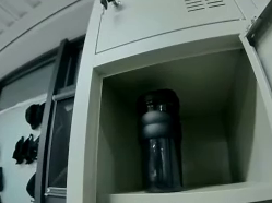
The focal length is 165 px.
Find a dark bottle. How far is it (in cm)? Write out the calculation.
Position in the image: (161, 140)
Edges: (140, 142), (181, 139)
Apparent size = √((181 - 140)² + (142 - 139)²) = 41 px
Physical size ≈ 7.5 cm
Distance = focal length · physical size / apparent size = 165 · 7.5 / 41 = 30.2 cm
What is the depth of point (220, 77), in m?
0.339
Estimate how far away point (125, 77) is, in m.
0.312
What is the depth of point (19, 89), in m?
1.970
